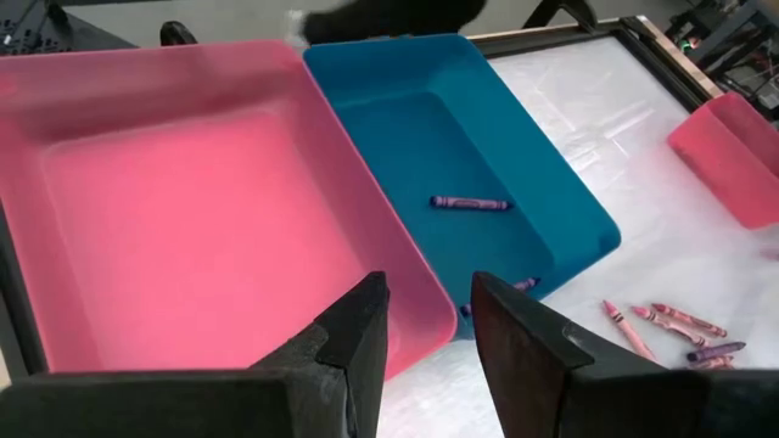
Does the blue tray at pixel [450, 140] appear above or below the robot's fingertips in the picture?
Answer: above
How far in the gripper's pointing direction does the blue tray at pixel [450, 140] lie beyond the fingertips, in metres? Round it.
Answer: 0.32 m
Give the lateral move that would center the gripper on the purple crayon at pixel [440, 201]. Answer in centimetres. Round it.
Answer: right 3 cm
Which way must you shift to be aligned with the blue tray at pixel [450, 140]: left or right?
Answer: right
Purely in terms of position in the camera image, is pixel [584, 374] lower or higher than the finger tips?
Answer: lower
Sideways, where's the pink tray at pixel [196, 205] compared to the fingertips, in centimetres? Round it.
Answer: left 15 cm
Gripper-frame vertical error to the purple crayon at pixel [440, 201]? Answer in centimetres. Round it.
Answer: down 5 cm
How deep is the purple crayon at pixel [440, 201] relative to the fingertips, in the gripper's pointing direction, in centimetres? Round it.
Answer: 25 cm
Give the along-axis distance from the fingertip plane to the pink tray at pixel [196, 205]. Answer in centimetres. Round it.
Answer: 17 cm
